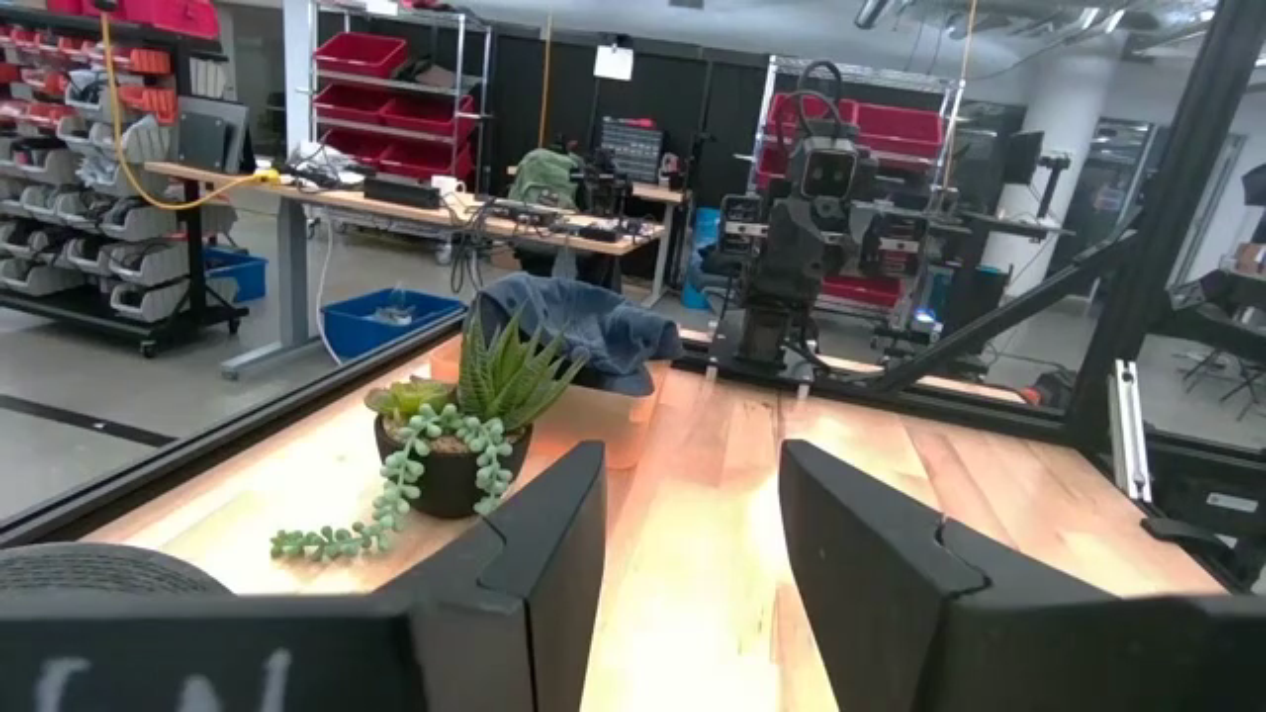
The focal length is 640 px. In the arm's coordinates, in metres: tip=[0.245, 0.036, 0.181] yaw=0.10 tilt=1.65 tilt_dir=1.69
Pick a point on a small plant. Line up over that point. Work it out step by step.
Small plant: at (507, 392)
Going straight down, the gripper lands: below the picture
Gap right in the picture ≈ -0.081 m
Gap up in the picture ≈ 0.284 m
Picture right, in the arm's axes = (cos(yaw), sin(yaw)) = (cos(0.10), sin(0.10)) = (0.995, 0.100)
Picture up, in the arm's axes = (-sin(yaw), cos(yaw)) = (-0.100, 0.995)
Move = gap right × picture right + gap up × picture up = -0.081 × (0.995, 0.100) + 0.284 × (-0.100, 0.995) = (-0.109, 0.274) m
New position = tip + move = (0.245, 0.036) + (-0.109, 0.274) = (0.136, 0.310) m
Distance to move = √((-0.109)² + 0.274²) = 0.295 m
Lined up before moving (within 0.02 m)? 0.295 ≥ 0.02, so no
